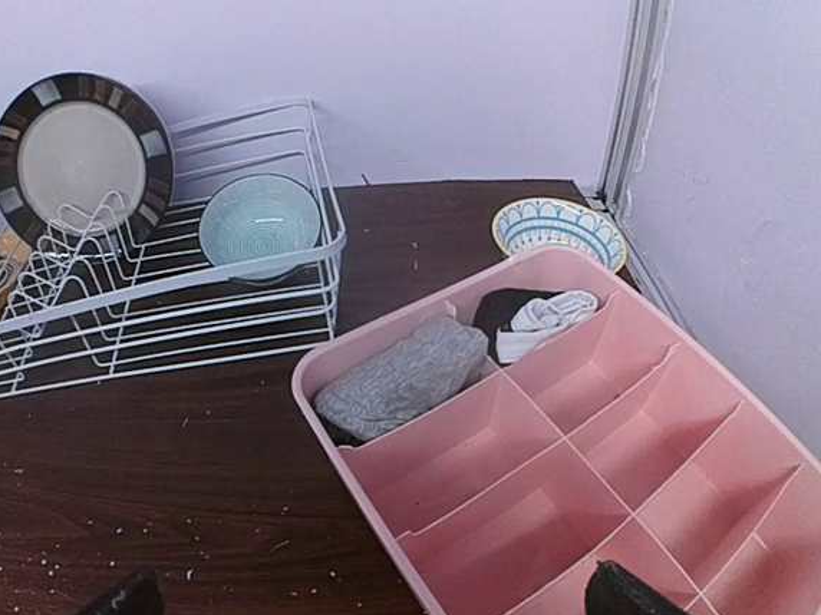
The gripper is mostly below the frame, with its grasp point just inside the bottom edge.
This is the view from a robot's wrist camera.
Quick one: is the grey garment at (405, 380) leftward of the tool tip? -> no
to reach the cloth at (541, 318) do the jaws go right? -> yes
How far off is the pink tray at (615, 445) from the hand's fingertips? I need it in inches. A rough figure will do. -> 11 inches
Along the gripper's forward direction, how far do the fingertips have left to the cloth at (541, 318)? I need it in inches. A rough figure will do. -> 9 inches
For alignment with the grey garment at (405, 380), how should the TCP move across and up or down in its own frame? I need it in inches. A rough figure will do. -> right: 1 inch, down: 2 inches
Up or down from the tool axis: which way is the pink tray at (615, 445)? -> down
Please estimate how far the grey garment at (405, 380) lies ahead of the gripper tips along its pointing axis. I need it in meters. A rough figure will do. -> 0.19 meters
